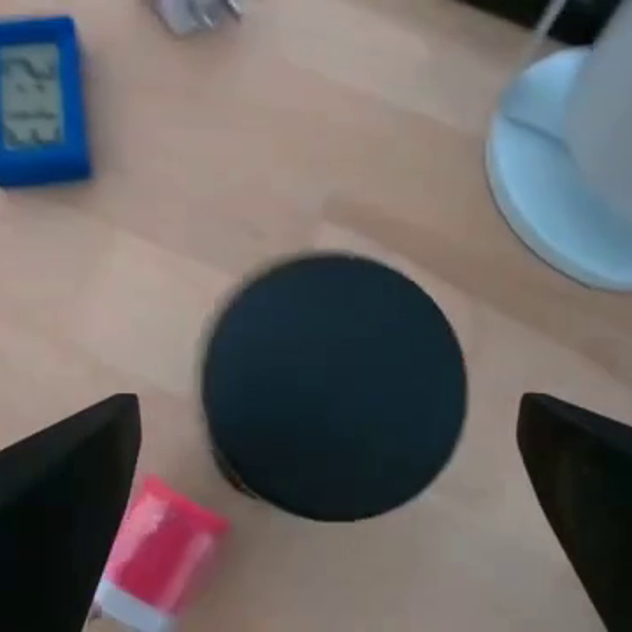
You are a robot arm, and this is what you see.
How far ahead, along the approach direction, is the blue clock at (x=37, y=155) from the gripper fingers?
roughly 4.2 inches
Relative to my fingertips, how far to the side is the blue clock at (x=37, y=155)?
left: 3.6 inches
